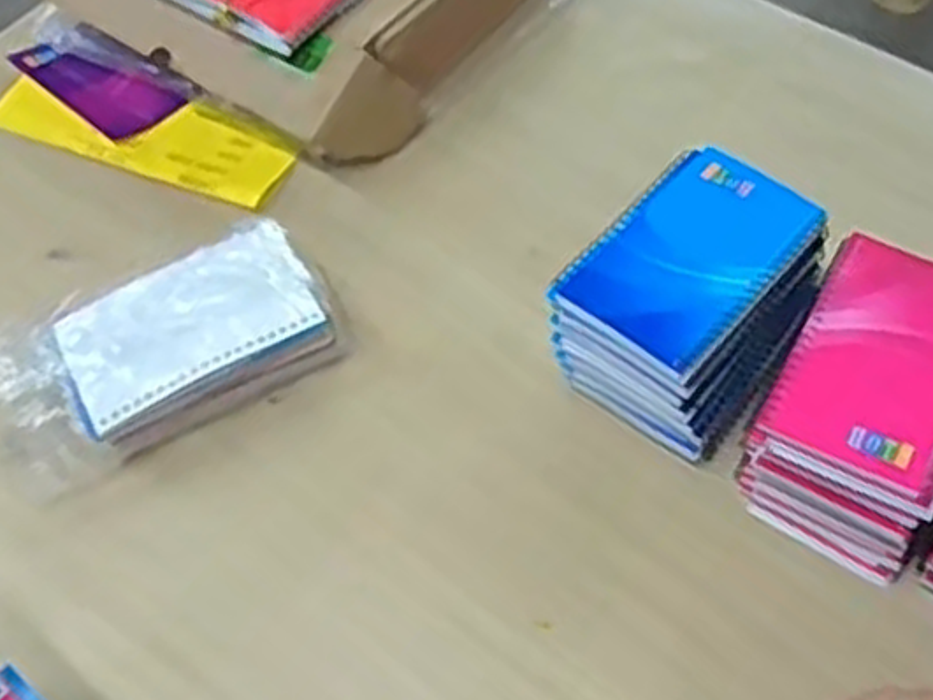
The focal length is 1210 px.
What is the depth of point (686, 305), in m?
0.608
